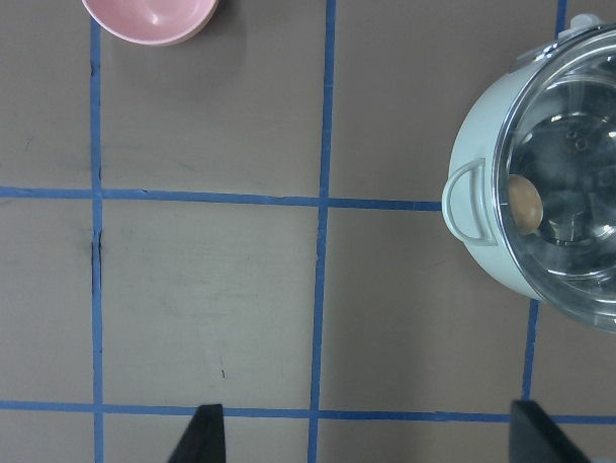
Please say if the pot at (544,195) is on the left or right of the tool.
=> right
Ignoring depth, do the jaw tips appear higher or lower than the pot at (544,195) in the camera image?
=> lower
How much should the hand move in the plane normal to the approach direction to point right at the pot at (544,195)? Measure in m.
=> right: 0.208, up: 0.074
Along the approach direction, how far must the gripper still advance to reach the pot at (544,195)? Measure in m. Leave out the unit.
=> 0.322
